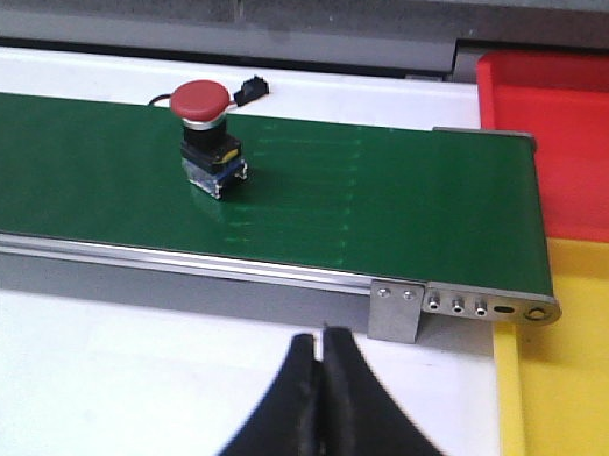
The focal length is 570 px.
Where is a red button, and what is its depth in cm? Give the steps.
Position in the image: (202, 99)
Opposite edges: (170, 101), (228, 101)
Size in pixels = 228 - 170 = 58 px
Real size ≈ 3.5 cm
Distance from the camera = focal length * real size / size in pixels = 570 * 3.5 / 58 = 34.4 cm
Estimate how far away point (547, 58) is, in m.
0.570
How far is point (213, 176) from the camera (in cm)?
38.3
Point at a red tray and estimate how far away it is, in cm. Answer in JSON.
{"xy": [608, 119], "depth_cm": 55.6}
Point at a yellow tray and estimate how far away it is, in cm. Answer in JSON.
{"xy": [595, 384], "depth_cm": 37.4}
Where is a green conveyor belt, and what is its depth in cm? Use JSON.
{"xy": [381, 202], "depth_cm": 39.7}
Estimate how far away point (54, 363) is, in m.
0.399
